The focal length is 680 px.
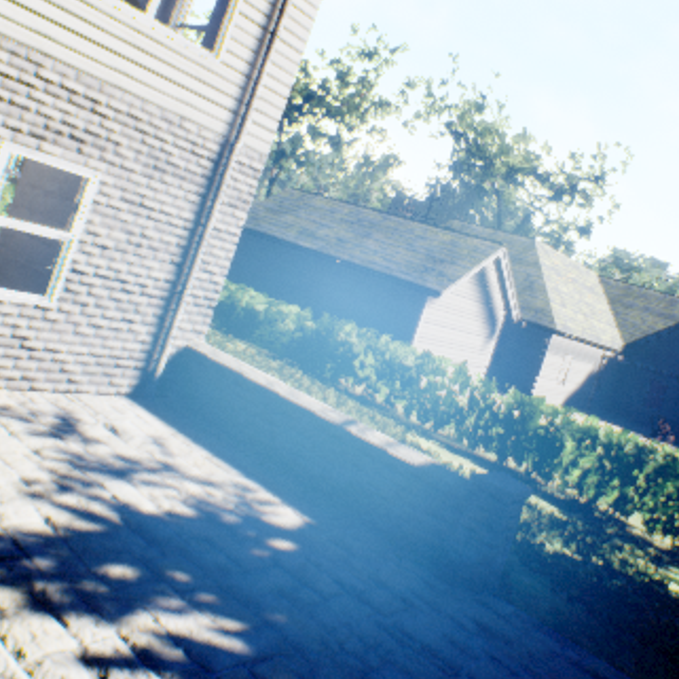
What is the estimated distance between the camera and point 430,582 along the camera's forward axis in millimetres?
6299

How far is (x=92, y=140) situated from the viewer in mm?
7830

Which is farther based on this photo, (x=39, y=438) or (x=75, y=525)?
(x=39, y=438)

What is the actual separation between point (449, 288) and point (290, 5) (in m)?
13.4

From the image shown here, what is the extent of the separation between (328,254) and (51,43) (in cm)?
1744

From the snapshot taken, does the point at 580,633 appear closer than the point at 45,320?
Yes

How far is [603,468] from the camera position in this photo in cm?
1424

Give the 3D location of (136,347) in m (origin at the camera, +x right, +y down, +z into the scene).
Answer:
(-2.45, 0.04, 9.11)

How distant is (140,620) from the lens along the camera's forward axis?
4.67 meters

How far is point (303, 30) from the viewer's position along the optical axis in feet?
30.0

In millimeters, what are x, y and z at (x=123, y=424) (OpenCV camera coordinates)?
(-2303, 876, 8189)

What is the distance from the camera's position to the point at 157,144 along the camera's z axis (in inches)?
329

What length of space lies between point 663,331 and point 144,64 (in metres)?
33.5

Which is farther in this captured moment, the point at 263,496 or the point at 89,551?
the point at 263,496

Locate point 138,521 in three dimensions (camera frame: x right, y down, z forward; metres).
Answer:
(-1.54, 1.41, 5.97)

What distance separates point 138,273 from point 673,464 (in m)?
10.7

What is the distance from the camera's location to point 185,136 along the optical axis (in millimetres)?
8541

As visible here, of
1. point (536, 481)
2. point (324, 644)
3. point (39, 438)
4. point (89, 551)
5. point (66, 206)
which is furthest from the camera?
point (536, 481)

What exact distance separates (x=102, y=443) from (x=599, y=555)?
7.51 m

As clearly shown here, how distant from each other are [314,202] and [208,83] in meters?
20.3

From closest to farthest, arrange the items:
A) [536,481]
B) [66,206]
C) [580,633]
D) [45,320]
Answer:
[580,633], [45,320], [66,206], [536,481]

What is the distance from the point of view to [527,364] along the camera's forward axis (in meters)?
29.8

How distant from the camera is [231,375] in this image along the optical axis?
8.95m
